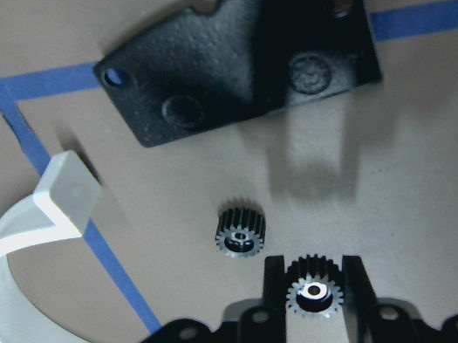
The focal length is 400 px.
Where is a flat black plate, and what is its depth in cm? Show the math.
Location: (244, 59)
Endpoints: (107, 93), (368, 19)
Span in the image = sqrt((368 - 107)^2 + (93 - 19)^2) = 271 px
Physical span ≈ 8.7 cm
Depth = focal length * physical span / span in the image = 400 * 8.7 / 271 = 12.8 cm
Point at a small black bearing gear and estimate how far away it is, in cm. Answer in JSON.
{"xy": [311, 291], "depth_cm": 12.9}
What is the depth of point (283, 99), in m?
0.134
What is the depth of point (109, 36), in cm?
13.4
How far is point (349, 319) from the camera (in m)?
0.111
